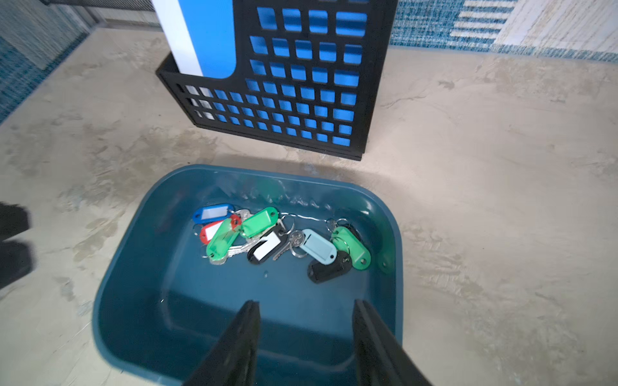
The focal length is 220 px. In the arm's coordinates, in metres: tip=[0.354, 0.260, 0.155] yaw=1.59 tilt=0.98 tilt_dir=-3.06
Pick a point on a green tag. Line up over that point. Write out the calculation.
Green tag: pixel (346, 243)
Where the gripper would land: (318, 318)
Error right in the image ≈ 0.031 m
Error up in the image ≈ 0.066 m
Image right, in the arm's axes = (cos(yaw), sin(yaw)) = (cos(1.59), sin(1.59)) = (-0.019, 1.000)
Image up, in the arm's axes = (-sin(yaw), cos(yaw)) = (-1.000, -0.019)
Move = error right × image right + error up × image up = 0.031 × (-0.019, 1.000) + 0.066 × (-1.000, -0.019) = (-0.067, 0.030) m
Target = tip + move = (0.354, 0.260) + (-0.067, 0.030) = (0.287, 0.290) m
Distance to move = √((-0.067)² + 0.030²) = 0.073 m
Lined up before the move (within 0.02 m)? 0.073 ≥ 0.02, so no
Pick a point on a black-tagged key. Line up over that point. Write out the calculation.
Black-tagged key: pixel (320, 272)
Where the gripper would land: (318, 318)
Error right in the image ≈ 0.003 m
Error up in the image ≈ 0.040 m
Image right, in the arm's axes = (cos(yaw), sin(yaw)) = (cos(1.59), sin(1.59)) = (-0.019, 1.000)
Image up, in the arm's axes = (-sin(yaw), cos(yaw)) = (-1.000, -0.019)
Move = error right × image right + error up × image up = 0.003 × (-0.019, 1.000) + 0.040 × (-1.000, -0.019) = (-0.040, 0.002) m
Target = tip + move = (0.354, 0.260) + (-0.040, 0.002) = (0.314, 0.262) m
Distance to move = √((-0.040)² + 0.002²) = 0.040 m
Lined up before the move (within 0.02 m)? 0.040 ≥ 0.02, so no
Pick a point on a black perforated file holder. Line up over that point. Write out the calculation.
Black perforated file holder: pixel (297, 95)
Where the gripper would land: (318, 318)
Error right in the image ≈ -0.015 m
Error up in the image ≈ 0.190 m
Image right, in the arm's axes = (cos(yaw), sin(yaw)) = (cos(1.59), sin(1.59)) = (-0.019, 1.000)
Image up, in the arm's axes = (-sin(yaw), cos(yaw)) = (-1.000, -0.019)
Move = error right × image right + error up × image up = -0.015 × (-0.019, 1.000) + 0.190 × (-1.000, -0.019) = (-0.190, -0.019) m
Target = tip + move = (0.354, 0.260) + (-0.190, -0.019) = (0.164, 0.241) m
Distance to move = √((-0.190)² + (-0.019)²) = 0.191 m
Lined up before the move (within 0.02 m)? 0.191 ≥ 0.02, so no
